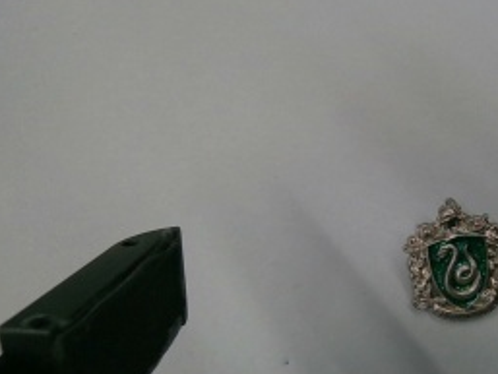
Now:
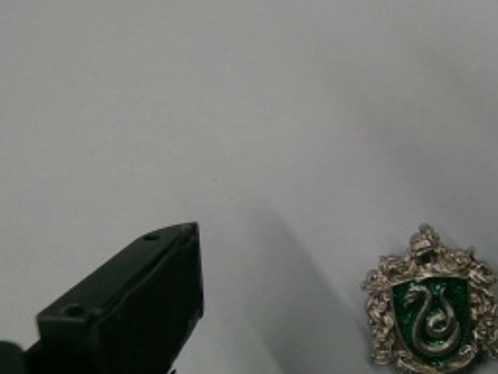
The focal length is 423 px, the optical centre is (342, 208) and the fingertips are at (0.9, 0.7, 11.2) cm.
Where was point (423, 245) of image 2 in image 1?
[448, 213]
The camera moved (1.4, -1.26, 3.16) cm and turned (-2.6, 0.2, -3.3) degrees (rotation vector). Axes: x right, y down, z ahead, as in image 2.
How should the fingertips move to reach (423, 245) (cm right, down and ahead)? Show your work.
In image 1: (448, 213)
Lens distortion: small
With the camera's turn undone = (448, 213) rotated by (2.6, -0.2, 3.3) degrees = (447, 200)
Disparity in y = 200 - 245 = -45 px
Pixels from centre = 200 - 208 = -8 px
Depth = (focal length × move down - pixels from centre × move ahead) / disparity = (423 × (-1.26) - (-8) × 3.16) / (-45) = (-532.98 - (-25.28)) / (-45) = -507.7 / (-45) = 11.3 cm
Right of the camera = (x - centre x) × depth / focal length = (423 - 342) × 11.3 / 423 = 2.2 cm
Down from the camera = (y - centre y) × depth / focal length = (245 - 208) × 11.3 / 423 = 1.0 cm
From the fingertips = (right, down, depth) - fingertips = (2.2, 1.0, 11.3) - (0.9, 0.7, 11.2) = (1.3, 0.3, 0.1) cm
Between the fingers? yes
